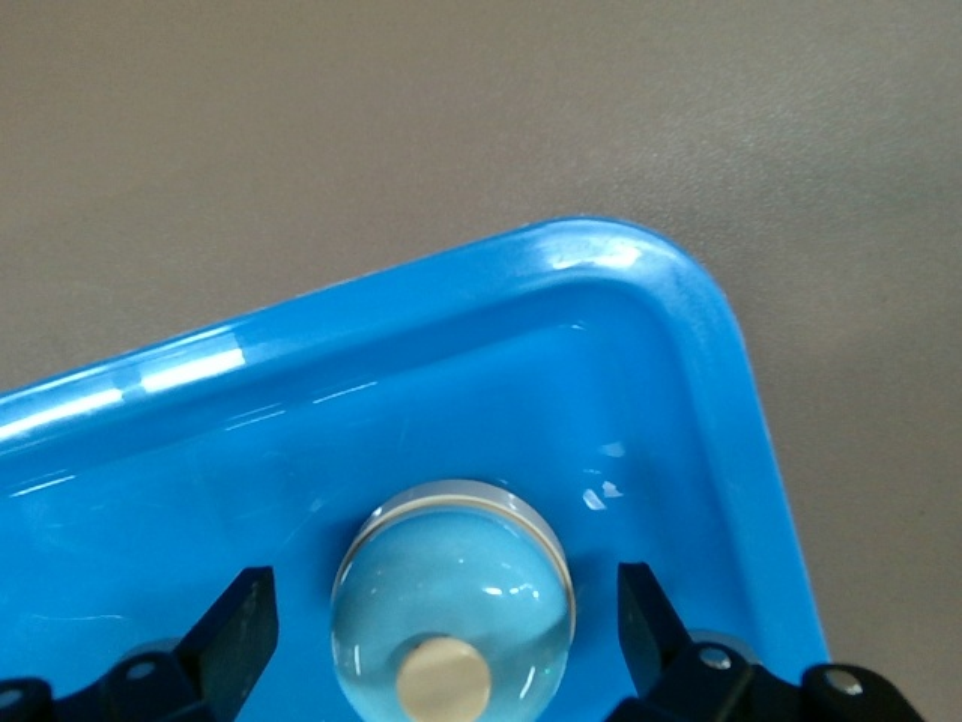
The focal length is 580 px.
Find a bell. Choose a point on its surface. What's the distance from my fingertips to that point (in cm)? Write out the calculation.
Where the fingertips would meet: at (446, 575), depth ≈ 16.4 cm
Bell: at (451, 588), depth ≈ 12.8 cm
Ahead = object depth - fingertip depth = 12.8 - 16.4 = -3.6 cm
Right of the fingertips ≈ 0.3 cm
Down from the fingertips ≈ -1.0 cm
Total distance = √(ahead² + right² + down²) = √((-3.6)² + 0.3² + (-1.0)²) = 3.7 cm
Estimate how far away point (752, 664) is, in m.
0.10
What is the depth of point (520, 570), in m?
0.13
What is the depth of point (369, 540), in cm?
14.4
